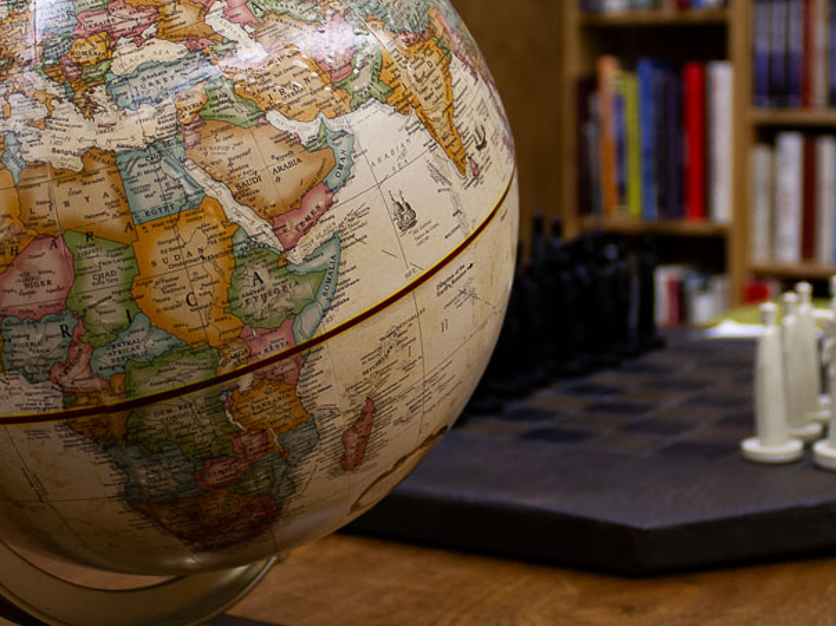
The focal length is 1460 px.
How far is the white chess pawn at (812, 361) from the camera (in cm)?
138.6
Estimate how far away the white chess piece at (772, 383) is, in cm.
131.2
